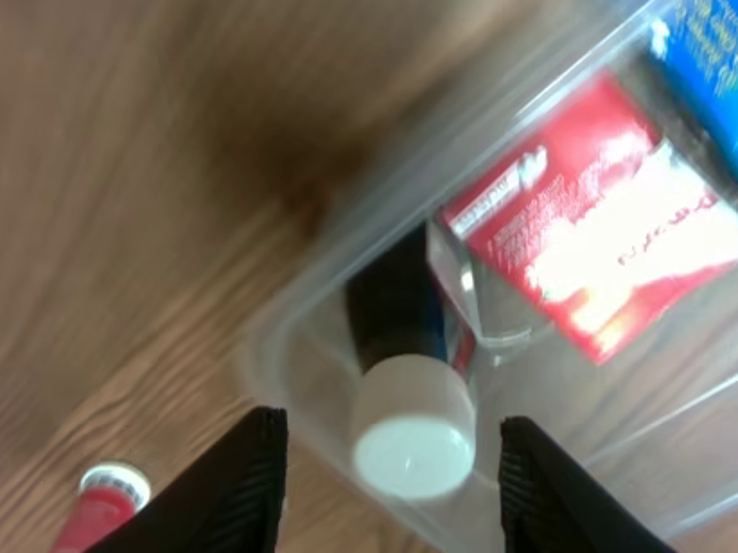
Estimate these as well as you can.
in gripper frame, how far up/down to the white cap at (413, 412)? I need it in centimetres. down: 2.1
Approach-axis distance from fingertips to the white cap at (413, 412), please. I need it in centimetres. 2.8
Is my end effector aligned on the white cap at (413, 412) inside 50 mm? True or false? True
